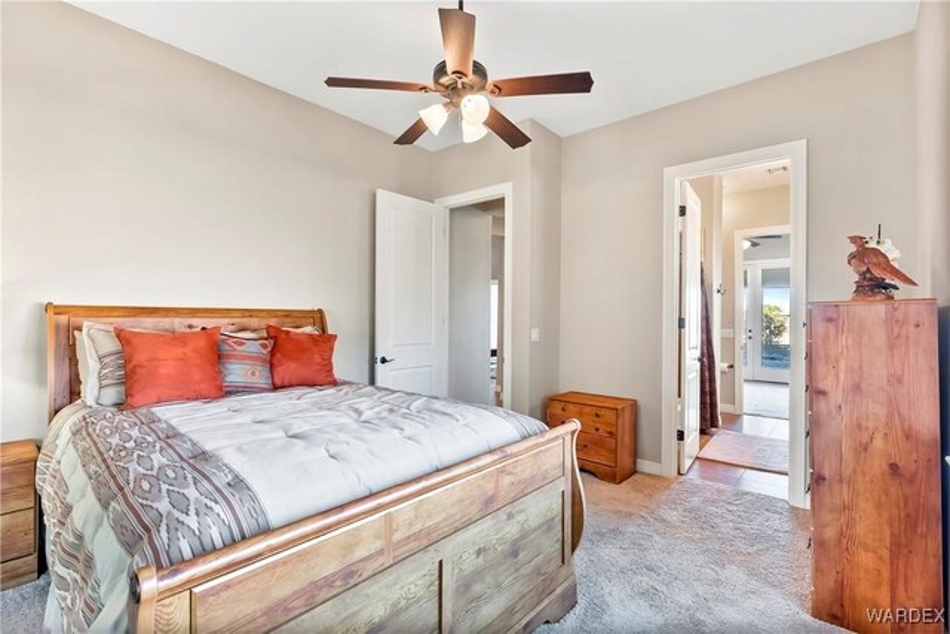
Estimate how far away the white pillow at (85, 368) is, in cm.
227.8
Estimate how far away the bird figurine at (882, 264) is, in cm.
185.9
